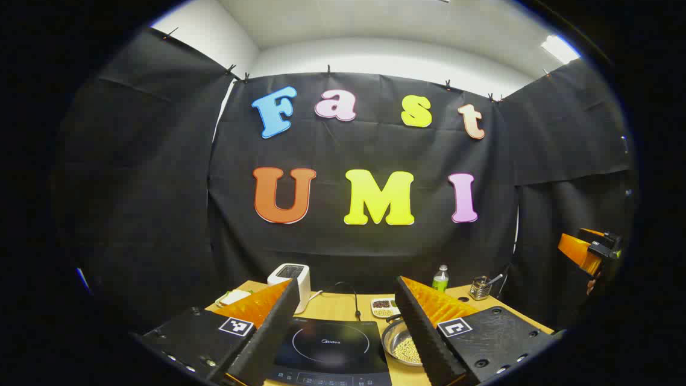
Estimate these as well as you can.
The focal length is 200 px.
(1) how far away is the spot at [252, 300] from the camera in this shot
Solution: 3.9 inches
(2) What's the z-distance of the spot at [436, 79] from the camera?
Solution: 41.6 inches
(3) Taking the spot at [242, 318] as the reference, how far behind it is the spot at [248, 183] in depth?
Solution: 32.4 inches
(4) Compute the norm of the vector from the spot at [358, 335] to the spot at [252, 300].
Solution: 18.7 inches
